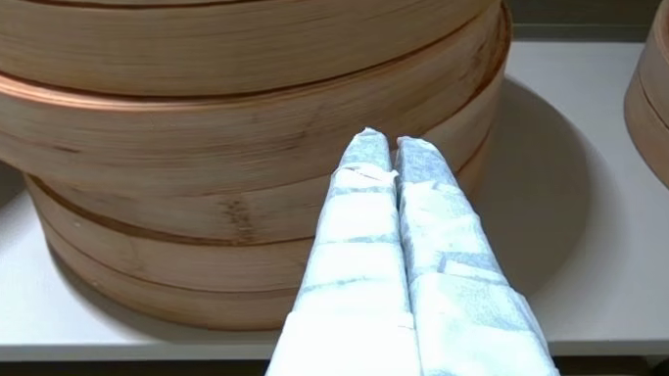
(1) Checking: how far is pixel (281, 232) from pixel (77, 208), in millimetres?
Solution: about 69 mm
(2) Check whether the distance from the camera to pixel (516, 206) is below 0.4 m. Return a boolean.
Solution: true
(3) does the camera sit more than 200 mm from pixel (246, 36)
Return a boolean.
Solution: false
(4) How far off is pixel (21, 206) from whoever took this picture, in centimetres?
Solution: about 27.4 cm
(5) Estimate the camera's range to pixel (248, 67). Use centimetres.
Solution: about 15.9 cm
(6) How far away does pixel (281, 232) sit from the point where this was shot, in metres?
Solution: about 0.199 m
